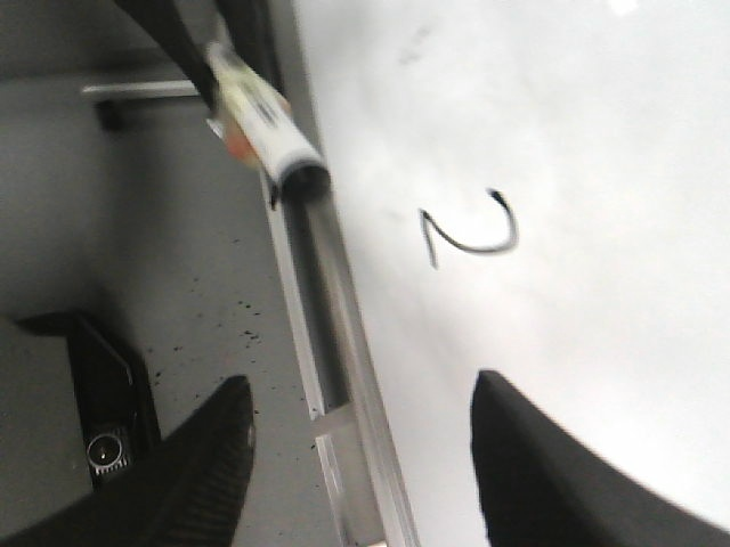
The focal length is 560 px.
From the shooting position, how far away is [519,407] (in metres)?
0.097

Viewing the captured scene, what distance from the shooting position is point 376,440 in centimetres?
30.9

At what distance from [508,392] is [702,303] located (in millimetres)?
148

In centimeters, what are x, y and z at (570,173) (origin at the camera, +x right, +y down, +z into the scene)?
(9.0, -3.9, 25.2)

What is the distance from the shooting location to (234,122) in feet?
0.608

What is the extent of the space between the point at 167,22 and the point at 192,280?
100.4 centimetres

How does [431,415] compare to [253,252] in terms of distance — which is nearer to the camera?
[431,415]

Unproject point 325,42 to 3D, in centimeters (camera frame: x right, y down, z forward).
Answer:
(-2.8, -13.8, 35.4)

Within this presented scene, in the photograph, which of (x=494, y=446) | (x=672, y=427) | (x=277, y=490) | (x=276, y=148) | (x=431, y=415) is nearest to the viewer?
(x=494, y=446)

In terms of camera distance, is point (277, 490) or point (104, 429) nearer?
point (104, 429)

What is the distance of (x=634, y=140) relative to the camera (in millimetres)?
235

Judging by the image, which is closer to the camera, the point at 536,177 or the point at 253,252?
the point at 536,177

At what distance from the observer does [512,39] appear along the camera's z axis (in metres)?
0.274

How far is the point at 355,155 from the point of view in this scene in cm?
33.3

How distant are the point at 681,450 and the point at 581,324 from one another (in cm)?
6.0

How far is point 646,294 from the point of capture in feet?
0.742

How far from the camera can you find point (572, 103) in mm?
253

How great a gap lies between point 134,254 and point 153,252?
37 millimetres

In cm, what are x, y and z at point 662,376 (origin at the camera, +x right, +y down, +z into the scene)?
(11.4, 4.5, 22.0)

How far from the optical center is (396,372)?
306mm

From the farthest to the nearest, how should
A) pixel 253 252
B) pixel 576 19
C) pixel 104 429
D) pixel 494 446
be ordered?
pixel 253 252 > pixel 104 429 > pixel 576 19 > pixel 494 446

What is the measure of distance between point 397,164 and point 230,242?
0.924 metres

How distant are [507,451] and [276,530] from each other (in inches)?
42.24
